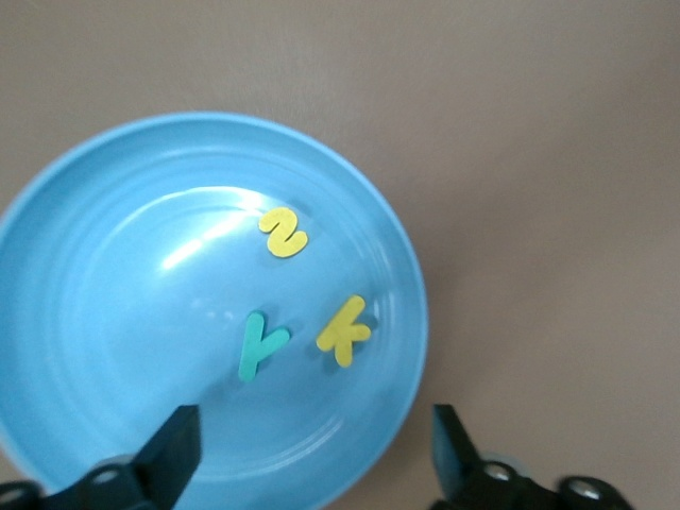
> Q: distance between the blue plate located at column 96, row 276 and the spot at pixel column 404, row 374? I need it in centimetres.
The distance is about 15.5 cm.
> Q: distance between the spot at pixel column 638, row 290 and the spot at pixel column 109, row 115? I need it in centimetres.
The distance is about 30.8 cm.
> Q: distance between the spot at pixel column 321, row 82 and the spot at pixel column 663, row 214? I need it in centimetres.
The distance is about 21.9 cm.
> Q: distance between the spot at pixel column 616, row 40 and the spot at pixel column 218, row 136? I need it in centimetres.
The distance is about 23.1 cm.
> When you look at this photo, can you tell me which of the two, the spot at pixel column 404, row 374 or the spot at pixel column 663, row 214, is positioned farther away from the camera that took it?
the spot at pixel column 663, row 214
